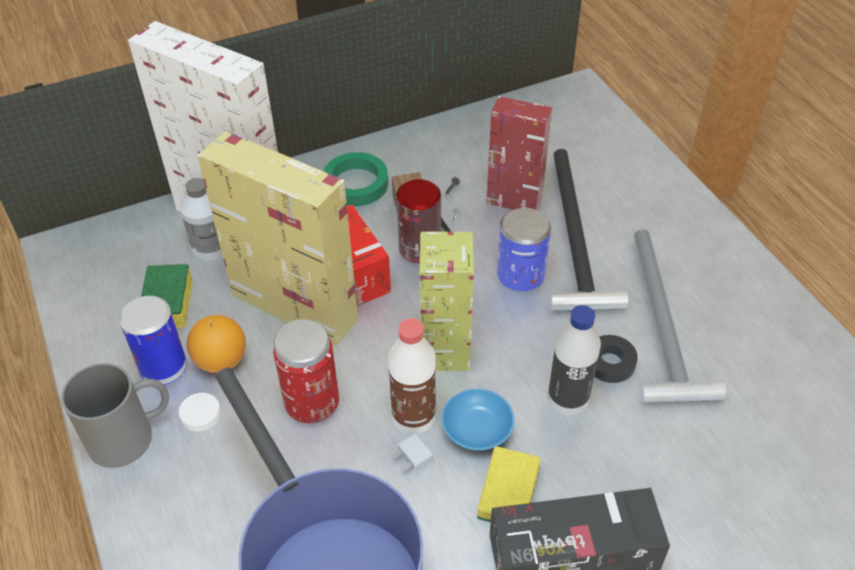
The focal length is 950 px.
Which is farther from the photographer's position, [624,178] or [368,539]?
[624,178]

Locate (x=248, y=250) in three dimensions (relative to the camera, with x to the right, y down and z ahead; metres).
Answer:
(-0.246, -0.047, 1.303)

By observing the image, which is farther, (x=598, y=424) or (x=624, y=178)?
(x=624, y=178)

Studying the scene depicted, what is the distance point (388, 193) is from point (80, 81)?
507mm

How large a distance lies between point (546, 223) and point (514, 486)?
393 millimetres

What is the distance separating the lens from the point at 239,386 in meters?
1.139

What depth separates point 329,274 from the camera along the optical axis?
4.080 ft

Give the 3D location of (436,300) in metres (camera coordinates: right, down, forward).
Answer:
(0.012, 0.020, 1.210)

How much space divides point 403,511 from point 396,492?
0.028m

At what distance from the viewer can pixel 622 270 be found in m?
1.447

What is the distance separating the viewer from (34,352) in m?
2.490

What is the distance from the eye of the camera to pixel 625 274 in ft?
4.726

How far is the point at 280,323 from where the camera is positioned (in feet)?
4.535

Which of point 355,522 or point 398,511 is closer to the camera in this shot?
point 398,511

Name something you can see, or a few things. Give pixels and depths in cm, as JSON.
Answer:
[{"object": "bowl", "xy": [477, 419], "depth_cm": 126.5}]

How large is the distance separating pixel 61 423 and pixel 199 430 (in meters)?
1.248

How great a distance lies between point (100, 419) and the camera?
1.145m

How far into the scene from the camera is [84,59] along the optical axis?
336.0cm
